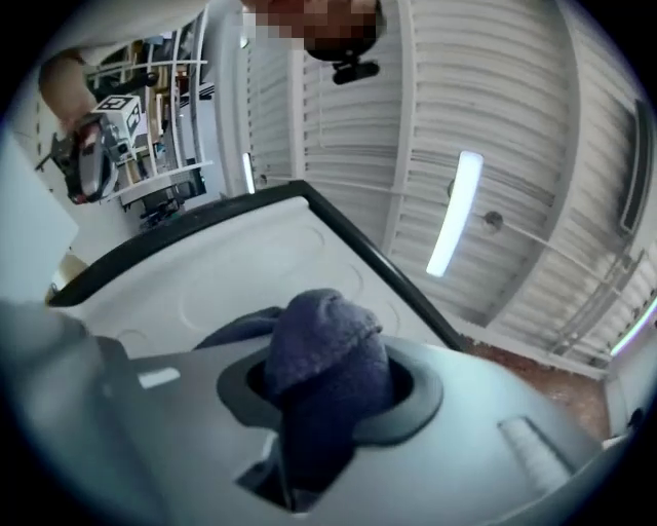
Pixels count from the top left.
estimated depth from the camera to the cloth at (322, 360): 0.06 metres
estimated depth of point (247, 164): 2.29 metres
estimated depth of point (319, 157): 1.97 metres
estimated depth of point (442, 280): 1.76 metres
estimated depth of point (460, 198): 0.97 metres
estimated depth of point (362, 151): 1.62 metres
